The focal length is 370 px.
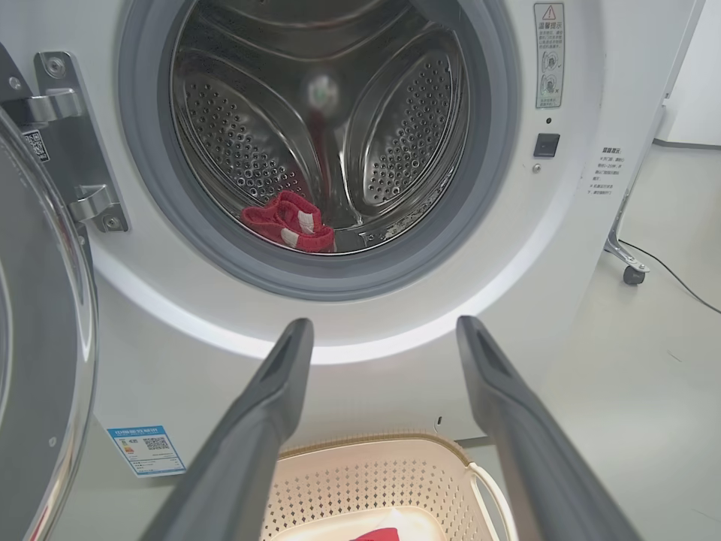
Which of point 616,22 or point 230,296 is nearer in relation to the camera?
point 616,22

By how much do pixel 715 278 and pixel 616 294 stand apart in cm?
37.1

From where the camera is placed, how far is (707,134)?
2396 millimetres

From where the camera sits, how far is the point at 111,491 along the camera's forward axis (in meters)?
0.471

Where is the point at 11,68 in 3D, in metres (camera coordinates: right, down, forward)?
(-0.194, -0.112, 0.200)

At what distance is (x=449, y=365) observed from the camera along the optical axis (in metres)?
0.412

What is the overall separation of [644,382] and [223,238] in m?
0.753

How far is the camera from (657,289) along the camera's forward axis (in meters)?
0.913

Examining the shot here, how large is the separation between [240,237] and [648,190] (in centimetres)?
193.4

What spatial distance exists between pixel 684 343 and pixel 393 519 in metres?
0.744

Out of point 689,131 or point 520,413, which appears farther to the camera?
point 689,131

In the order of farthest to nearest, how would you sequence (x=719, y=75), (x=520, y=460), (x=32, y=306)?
(x=719, y=75) > (x=32, y=306) > (x=520, y=460)

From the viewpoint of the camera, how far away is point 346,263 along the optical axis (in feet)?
1.209

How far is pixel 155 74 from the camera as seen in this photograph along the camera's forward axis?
25.0 centimetres

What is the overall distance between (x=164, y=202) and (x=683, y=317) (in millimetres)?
1061

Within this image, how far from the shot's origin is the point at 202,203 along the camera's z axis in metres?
0.318

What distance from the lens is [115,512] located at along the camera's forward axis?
1.474ft

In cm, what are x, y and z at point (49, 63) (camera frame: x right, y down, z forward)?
(-20.2, -13.5, 23.6)

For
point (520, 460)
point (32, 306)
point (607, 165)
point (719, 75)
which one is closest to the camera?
point (520, 460)

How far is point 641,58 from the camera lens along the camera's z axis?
0.850ft

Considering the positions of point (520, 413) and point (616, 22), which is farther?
point (616, 22)

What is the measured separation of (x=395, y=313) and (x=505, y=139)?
0.196 metres

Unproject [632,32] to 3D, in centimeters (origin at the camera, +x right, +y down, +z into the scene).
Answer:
(19.8, -17.3, 24.8)
